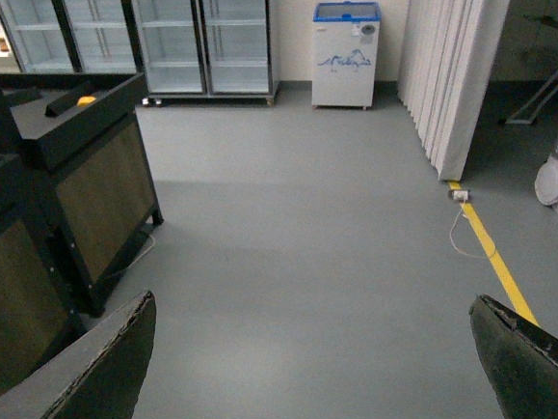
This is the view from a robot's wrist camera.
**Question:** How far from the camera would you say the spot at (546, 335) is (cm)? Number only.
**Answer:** 8.0

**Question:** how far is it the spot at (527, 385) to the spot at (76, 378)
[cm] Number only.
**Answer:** 8.9

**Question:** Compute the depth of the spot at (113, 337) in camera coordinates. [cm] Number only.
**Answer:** 7.8

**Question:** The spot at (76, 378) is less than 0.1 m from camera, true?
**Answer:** yep

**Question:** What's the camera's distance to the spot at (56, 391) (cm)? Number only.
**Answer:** 6.4

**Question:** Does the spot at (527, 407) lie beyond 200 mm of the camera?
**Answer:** nope

